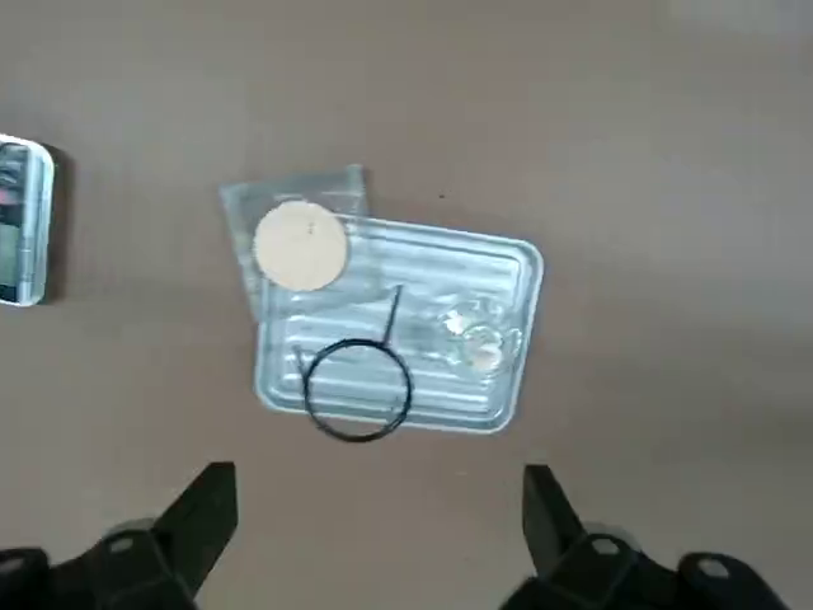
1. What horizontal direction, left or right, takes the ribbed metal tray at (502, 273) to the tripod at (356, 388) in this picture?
Left.
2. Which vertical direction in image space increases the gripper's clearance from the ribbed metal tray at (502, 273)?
Down.
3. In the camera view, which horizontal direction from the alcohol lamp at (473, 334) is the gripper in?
Left.
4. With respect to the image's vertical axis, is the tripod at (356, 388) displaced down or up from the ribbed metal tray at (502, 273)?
Down.
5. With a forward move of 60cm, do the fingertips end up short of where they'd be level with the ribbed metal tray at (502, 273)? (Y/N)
N.
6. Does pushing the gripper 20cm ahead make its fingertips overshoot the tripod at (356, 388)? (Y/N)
N.
